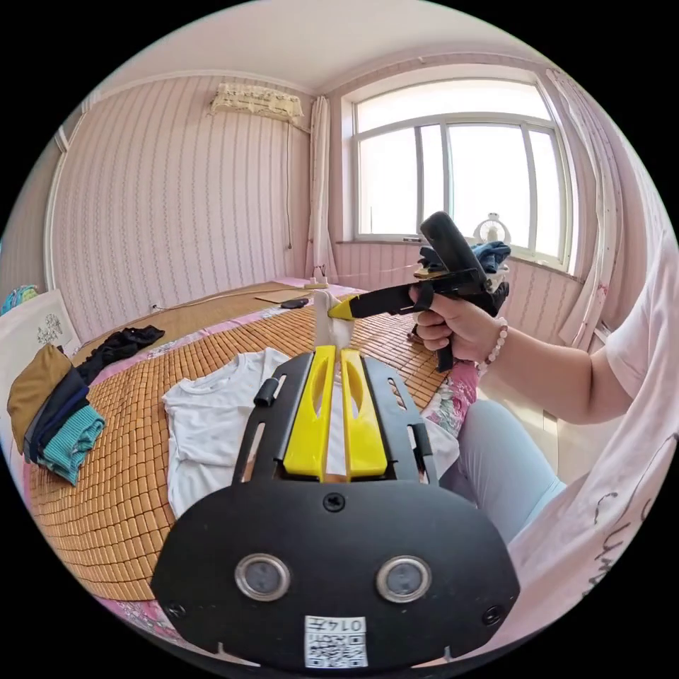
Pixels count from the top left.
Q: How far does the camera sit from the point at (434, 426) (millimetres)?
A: 403 millimetres
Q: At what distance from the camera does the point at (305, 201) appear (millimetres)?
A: 2063 millimetres
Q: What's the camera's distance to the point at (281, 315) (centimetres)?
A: 107.9 centimetres
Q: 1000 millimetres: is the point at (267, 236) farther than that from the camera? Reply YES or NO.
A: YES
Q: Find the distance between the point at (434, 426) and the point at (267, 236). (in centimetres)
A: 234.1 centimetres
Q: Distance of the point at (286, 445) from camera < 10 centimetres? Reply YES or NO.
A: YES
